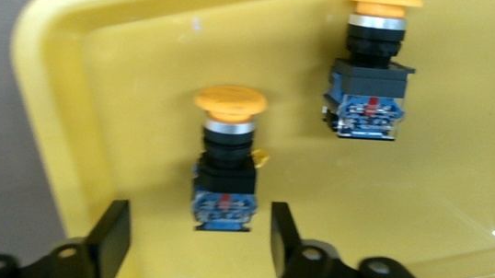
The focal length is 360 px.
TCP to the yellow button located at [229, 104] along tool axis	0.023 m
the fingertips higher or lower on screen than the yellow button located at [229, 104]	lower
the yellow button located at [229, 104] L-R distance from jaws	right: 0.012 m
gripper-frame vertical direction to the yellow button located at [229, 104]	up
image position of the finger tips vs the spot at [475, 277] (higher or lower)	higher
